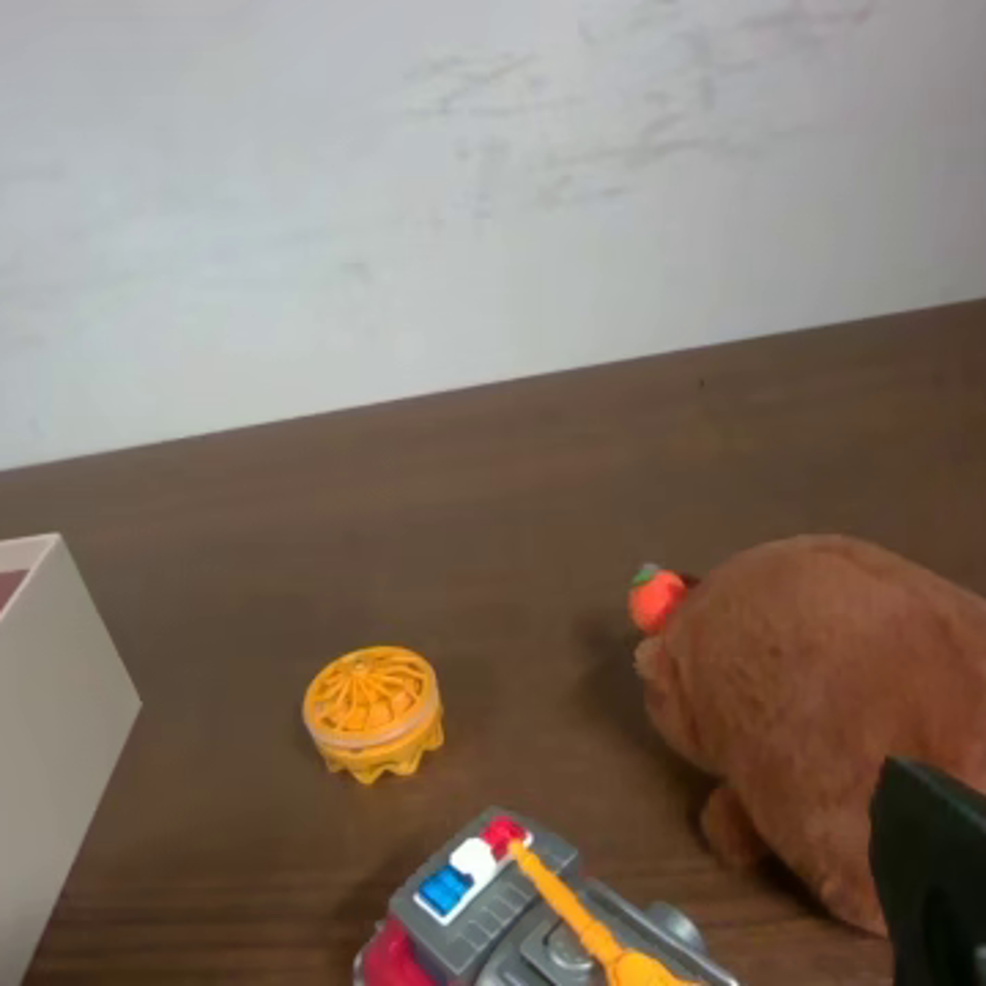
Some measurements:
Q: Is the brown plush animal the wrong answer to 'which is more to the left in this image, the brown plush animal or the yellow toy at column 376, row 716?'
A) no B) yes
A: B
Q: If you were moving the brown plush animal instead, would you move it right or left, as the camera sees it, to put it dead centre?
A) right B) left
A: B
